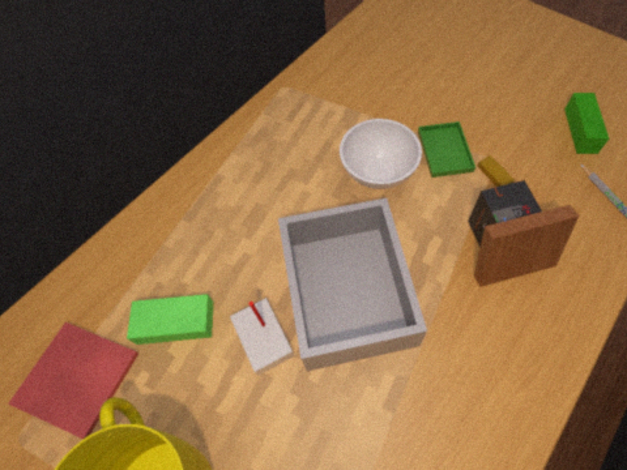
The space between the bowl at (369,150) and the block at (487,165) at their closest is 81 millimetres.
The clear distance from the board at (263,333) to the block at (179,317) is 22 millimetres.
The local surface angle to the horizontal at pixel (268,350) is 0 deg.
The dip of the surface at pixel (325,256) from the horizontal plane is 0 deg.
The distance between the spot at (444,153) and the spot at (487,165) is 56 millimetres.
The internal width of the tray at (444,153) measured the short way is 51 millimetres.
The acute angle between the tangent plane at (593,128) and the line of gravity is 90 deg.
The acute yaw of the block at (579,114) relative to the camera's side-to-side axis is 87 deg.
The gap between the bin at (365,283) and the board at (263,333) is 9 millimetres.
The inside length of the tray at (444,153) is 72 millimetres.
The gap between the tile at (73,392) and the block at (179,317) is 6 millimetres.
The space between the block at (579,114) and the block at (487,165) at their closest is 103 millimetres.
